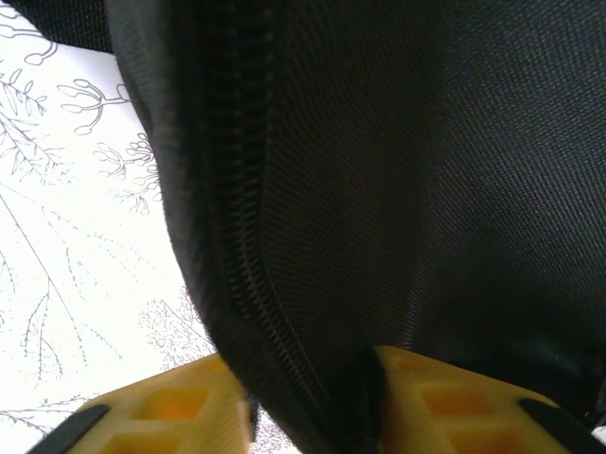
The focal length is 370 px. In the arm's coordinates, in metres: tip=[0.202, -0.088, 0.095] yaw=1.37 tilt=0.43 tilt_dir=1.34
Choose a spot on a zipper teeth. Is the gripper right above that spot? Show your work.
Zipper teeth: pixel (232, 237)
Where the gripper would land: (313, 362)
Offset right in the picture ≈ -0.018 m
Offset up in the picture ≈ 0.042 m
Picture right, in the arm's axes = (cos(yaw), sin(yaw)) = (cos(1.37), sin(1.37)) = (0.199, 0.980)
Picture up, in the arm's axes = (-sin(yaw), cos(yaw)) = (-0.980, 0.199)
Move = offset right × picture right + offset up × picture up = -0.018 × (0.199, 0.980) + 0.042 × (-0.980, 0.199) = (-0.045, -0.009) m
Target = tip + move = (0.202, -0.088) + (-0.045, -0.009) = (0.157, -0.097) m
Distance to move = √((-0.045)² + (-0.009)²) = 0.046 m
Lined up (within 0.02 m)? 0.046 ≥ 0.02, so no
